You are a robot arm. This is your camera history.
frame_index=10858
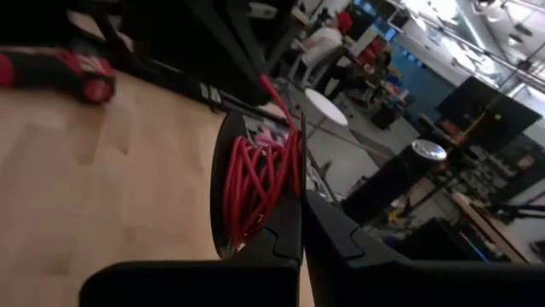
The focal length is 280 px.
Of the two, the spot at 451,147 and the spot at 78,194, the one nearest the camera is the spot at 78,194.
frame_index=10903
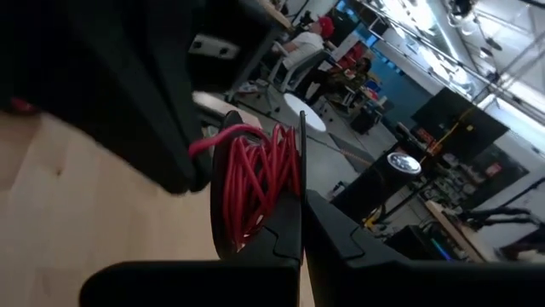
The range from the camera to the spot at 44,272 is 0.29m.
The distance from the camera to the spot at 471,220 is 2.43m.
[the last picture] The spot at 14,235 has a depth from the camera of 0.29m.
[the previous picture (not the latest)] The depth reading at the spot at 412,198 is 2.93m.
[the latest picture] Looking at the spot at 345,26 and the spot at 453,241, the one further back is the spot at 345,26.
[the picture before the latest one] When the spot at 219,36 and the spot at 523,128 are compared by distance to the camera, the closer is the spot at 219,36.
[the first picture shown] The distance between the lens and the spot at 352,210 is 1.19m.
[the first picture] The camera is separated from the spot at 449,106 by 2.64m.
